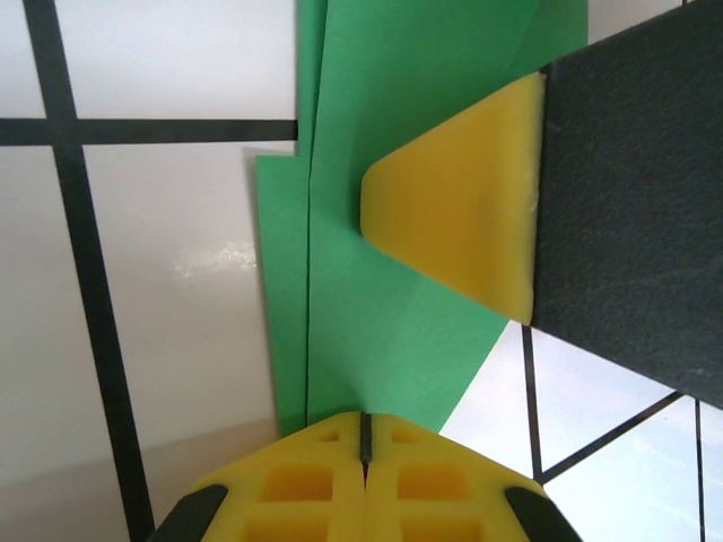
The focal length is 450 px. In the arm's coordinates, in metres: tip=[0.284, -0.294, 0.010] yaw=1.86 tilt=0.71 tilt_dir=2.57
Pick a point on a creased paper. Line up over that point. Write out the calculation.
Creased paper: pixel (385, 339)
Going straight down, the gripper lands at: (358, 431)
Error right in the image: about 0.007 m
Error up in the image: about 0.020 m
Image right, in the arm's axes = (cos(yaw), sin(yaw)) = (cos(1.86), sin(1.86)) = (-0.285, 0.958)
Image up, in the arm's axes = (-sin(yaw), cos(yaw)) = (-0.958, -0.285)
Move = error right * image right + error up * image up = 0.007 * (-0.285, 0.958) + 0.020 * (-0.958, -0.285) = (-0.021, 0.001) m
Goal = tip + move = (0.284, -0.294) + (-0.021, 0.001) = (0.263, -0.293) m
Distance to move = sqrt((-0.021)^2 + 0.001^2) = 0.021 m
Lined up before moving (within 0.02 m)? 0.021 >= 0.02, so no
